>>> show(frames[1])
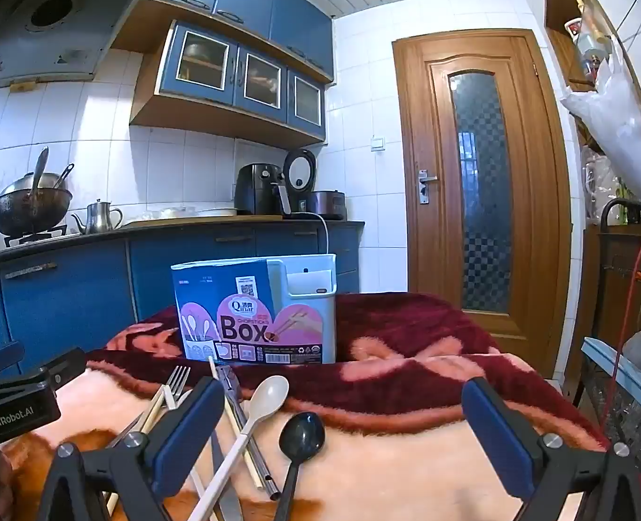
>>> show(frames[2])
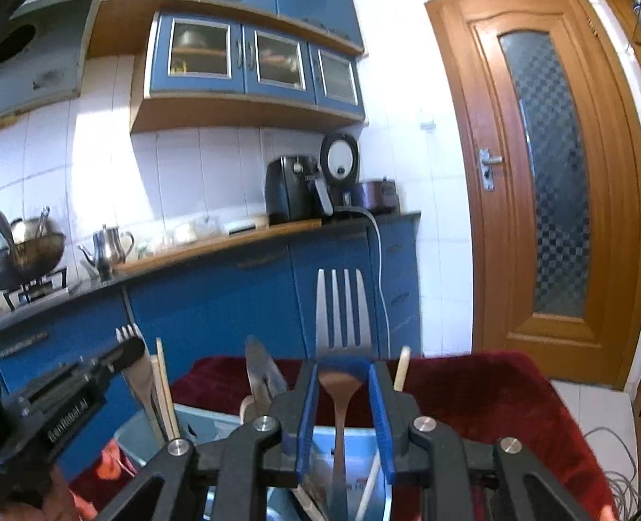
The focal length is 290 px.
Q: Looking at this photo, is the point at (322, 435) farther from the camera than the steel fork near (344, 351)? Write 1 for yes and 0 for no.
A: 1
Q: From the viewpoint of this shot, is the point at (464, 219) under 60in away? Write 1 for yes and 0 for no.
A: 1
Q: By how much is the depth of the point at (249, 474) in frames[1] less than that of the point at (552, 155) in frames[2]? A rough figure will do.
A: 27in
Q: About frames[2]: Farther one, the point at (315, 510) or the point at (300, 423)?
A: The point at (315, 510)
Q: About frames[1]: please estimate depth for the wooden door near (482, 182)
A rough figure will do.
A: 48in
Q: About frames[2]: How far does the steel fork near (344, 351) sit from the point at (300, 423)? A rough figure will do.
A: 2in
